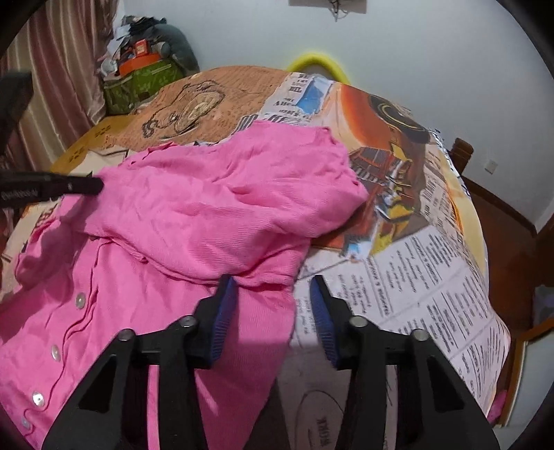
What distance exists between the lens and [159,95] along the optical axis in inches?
19.84

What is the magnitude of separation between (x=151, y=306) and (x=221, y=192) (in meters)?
0.092

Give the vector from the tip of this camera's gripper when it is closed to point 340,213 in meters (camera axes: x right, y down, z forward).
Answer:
(0.046, -0.048, 0.005)

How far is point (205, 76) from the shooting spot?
1.527ft

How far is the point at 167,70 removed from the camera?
105.0cm

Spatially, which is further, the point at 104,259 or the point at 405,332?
the point at 104,259

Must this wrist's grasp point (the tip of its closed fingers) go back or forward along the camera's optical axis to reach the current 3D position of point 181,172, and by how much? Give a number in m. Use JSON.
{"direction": "forward", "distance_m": 0.067}

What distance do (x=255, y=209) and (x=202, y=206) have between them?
37 mm

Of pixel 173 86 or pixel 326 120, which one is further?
pixel 173 86

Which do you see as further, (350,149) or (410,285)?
(350,149)

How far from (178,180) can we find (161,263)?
7.7cm

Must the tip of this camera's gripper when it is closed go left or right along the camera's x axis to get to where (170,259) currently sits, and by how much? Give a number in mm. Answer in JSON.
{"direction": "left", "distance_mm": 61}

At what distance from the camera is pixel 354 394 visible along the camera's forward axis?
45 millimetres

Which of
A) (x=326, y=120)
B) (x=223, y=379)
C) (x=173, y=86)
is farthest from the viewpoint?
(x=173, y=86)

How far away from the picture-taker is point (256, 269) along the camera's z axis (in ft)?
0.404

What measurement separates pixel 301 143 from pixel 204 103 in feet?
1.155

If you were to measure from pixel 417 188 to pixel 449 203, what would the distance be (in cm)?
6.5

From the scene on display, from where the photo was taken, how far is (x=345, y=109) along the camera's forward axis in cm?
35.1

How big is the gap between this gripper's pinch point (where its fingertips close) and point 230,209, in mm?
56

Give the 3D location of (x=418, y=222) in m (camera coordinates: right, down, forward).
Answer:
(0.118, -0.006, 0.140)

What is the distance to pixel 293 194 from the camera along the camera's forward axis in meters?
0.134

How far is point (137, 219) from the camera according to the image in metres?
0.136

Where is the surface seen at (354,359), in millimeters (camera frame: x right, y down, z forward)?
(30, 46, 61)

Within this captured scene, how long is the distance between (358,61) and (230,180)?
1181 mm

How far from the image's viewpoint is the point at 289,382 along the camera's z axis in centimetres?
8.6

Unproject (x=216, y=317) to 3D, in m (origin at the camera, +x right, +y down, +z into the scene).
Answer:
(-0.022, 0.036, 0.082)

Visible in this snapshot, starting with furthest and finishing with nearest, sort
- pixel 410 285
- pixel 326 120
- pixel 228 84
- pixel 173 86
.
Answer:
1. pixel 173 86
2. pixel 228 84
3. pixel 326 120
4. pixel 410 285
